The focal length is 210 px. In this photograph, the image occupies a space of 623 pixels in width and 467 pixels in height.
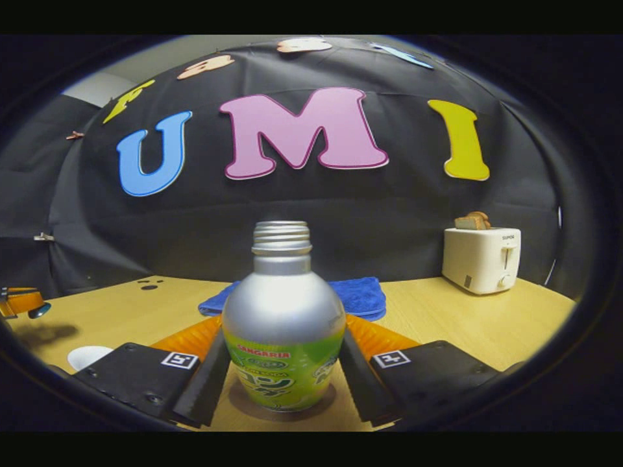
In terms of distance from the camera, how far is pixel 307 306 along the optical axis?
82 mm

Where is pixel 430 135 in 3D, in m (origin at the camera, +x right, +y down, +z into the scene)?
(0.279, -0.249, 0.361)

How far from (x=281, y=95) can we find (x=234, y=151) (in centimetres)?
19.0

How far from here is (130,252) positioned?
440 millimetres

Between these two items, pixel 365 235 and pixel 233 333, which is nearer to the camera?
pixel 233 333

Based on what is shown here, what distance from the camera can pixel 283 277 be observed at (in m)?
0.088

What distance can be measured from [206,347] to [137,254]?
23.48 inches

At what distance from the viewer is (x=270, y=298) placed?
0.266 feet

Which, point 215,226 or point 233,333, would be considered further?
point 215,226

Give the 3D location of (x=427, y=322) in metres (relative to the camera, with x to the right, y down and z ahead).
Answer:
(0.183, 0.149, 0.250)

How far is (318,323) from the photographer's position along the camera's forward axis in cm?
8.0

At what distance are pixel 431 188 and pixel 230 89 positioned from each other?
0.548 m

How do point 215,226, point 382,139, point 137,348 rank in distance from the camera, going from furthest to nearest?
point 215,226 > point 382,139 > point 137,348

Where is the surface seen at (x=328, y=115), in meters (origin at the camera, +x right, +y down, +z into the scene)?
(0.046, -0.286, 0.373)

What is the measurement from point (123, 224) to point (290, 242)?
2.054ft

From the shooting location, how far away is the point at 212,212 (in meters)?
0.448

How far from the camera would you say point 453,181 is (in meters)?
0.384

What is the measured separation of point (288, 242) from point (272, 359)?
5.9 cm

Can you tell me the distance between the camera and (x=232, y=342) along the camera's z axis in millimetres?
79

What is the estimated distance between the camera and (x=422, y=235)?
0.429m

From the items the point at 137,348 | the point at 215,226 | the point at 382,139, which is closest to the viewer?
the point at 137,348

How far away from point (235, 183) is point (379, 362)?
450mm

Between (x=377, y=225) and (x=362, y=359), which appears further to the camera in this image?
(x=377, y=225)
